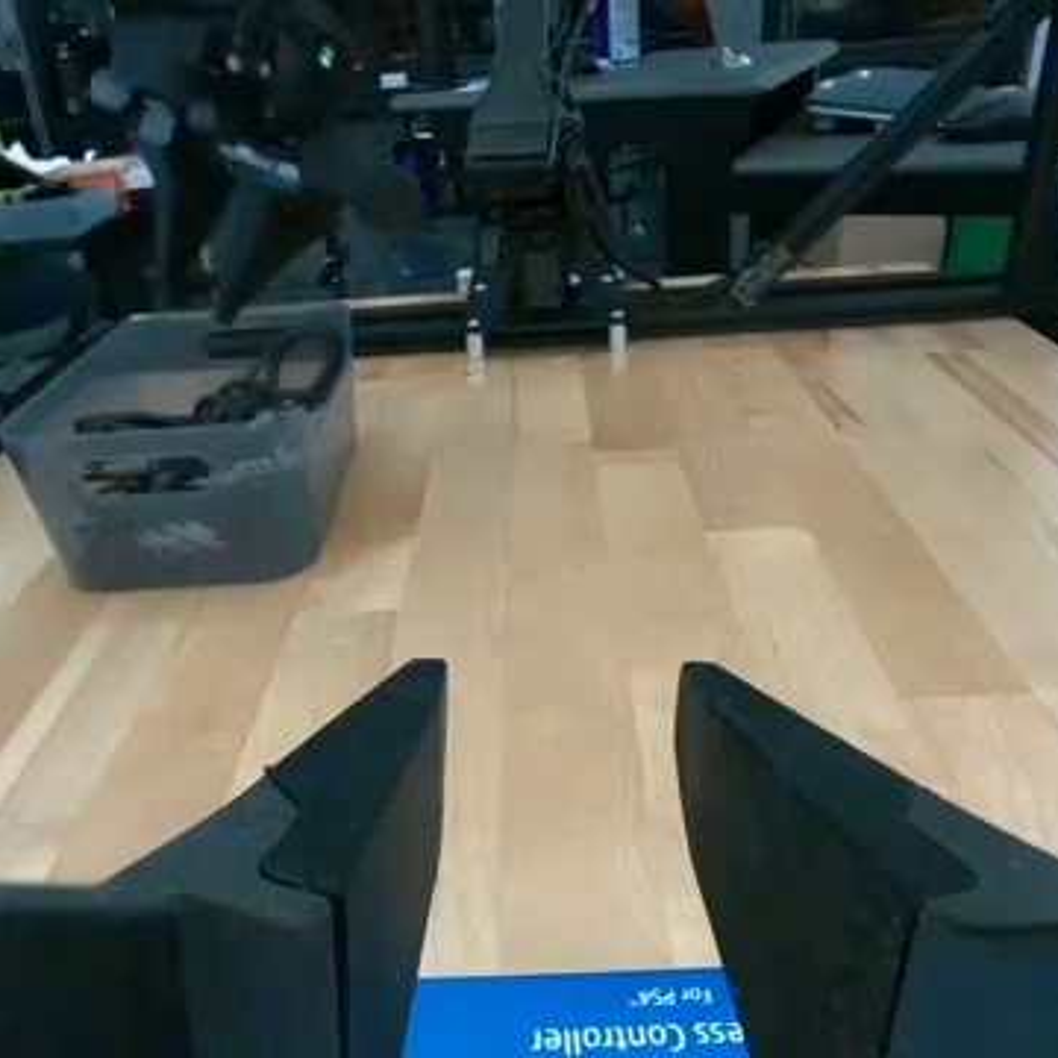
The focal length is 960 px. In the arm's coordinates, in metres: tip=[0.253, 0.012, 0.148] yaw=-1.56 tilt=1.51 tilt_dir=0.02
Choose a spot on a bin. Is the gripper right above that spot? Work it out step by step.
Bin: pixel (180, 483)
Where the gripper would land: below the image
Error right in the image ~ -0.154 m
Error up in the image ~ 0.320 m
Image right, in the arm's axes = (cos(yaw), sin(yaw)) = (cos(-1.56), sin(-1.56)) = (0.011, -1.000)
Image up, in the arm's axes = (-sin(yaw), cos(yaw)) = (1.000, 0.011)
Move = error right * image right + error up * image up = -0.154 * (0.011, -1.000) + 0.320 * (1.000, 0.011) = (0.318, 0.158) m
Goal = tip + move = (0.253, 0.012) + (0.318, 0.158) = (0.571, 0.170) m
Distance to move = sqrt(0.318**2 + 0.158**2) = 0.355 m
Lined up (within 0.02 m)? 0.355 >= 0.02, so no
